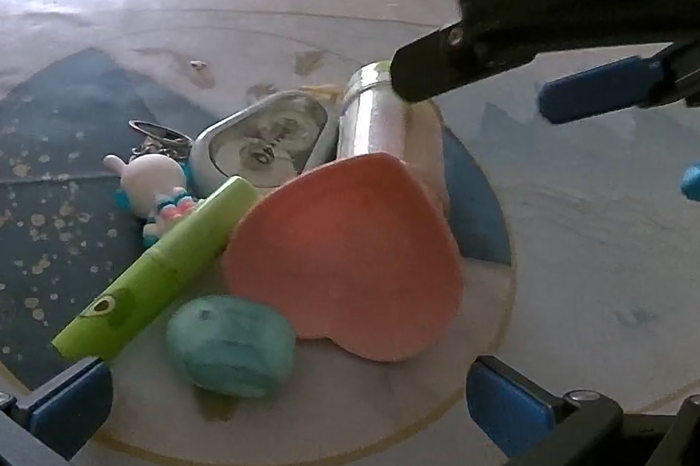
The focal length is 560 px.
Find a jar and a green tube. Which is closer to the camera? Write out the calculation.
Jar: pixel (387, 120), depth ≈ 21.2 cm
Green tube: pixel (156, 269), depth ≈ 16.4 cm
Comparison: 16.4 < 21.2
Answer: green tube
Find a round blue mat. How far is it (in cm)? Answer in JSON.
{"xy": [15, 180], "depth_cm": 20.5}
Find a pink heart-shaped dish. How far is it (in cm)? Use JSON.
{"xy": [350, 254], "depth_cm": 16.8}
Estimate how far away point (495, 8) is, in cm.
11.2
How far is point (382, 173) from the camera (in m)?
0.160
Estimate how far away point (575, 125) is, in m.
0.327
